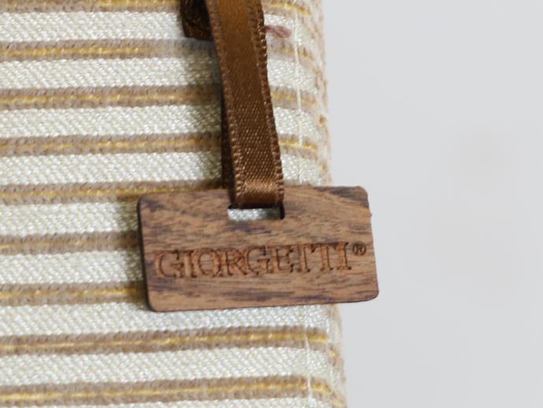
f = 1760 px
Measure how far the ribbon loop located at (239, 87) and the wooden tag located at (255, 251) are from each other. Answer: Roughly 29 mm in a straight line.
What is the true length of the wooden tag located at (255, 251), not its size in pixels? Answer: That's around 39 mm.
